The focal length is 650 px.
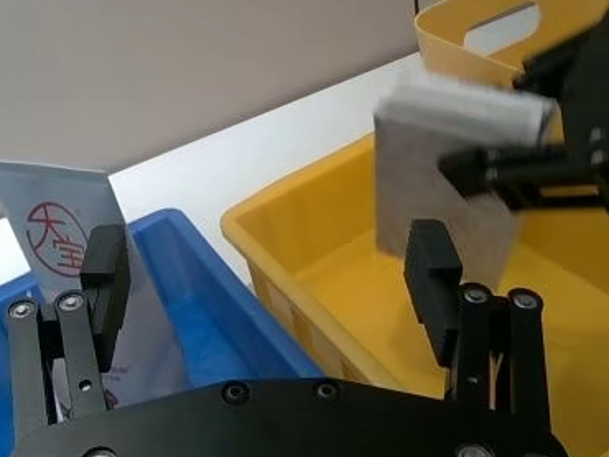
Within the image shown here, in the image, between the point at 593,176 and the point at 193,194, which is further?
the point at 193,194

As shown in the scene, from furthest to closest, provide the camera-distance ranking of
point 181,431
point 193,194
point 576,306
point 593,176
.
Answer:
point 193,194
point 576,306
point 593,176
point 181,431

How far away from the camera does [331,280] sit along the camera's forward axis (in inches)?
17.09

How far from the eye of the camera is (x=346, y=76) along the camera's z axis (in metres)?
0.658

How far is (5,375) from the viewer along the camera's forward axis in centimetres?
38.1

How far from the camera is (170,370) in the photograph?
1.097 ft

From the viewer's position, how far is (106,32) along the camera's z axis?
493 mm

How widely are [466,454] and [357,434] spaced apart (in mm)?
18

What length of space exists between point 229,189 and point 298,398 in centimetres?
41.1

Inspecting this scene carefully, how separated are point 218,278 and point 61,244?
0.098m

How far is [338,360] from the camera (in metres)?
0.324

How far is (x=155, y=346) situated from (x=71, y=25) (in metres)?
0.284

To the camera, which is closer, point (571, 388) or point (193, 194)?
point (571, 388)

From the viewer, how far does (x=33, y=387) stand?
138 millimetres

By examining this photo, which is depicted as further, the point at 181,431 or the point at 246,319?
the point at 246,319

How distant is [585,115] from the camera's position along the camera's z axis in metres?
0.199

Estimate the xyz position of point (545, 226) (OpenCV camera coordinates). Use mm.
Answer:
(145, -2, 408)

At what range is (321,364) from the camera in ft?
1.148

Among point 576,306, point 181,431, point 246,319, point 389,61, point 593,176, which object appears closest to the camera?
point 181,431

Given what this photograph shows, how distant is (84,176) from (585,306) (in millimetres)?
291

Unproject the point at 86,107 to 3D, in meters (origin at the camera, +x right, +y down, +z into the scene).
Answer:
(-0.181, -0.100, 0.518)

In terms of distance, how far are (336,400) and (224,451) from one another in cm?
2.3

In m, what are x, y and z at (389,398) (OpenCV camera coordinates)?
(0.015, 0.031, 0.125)
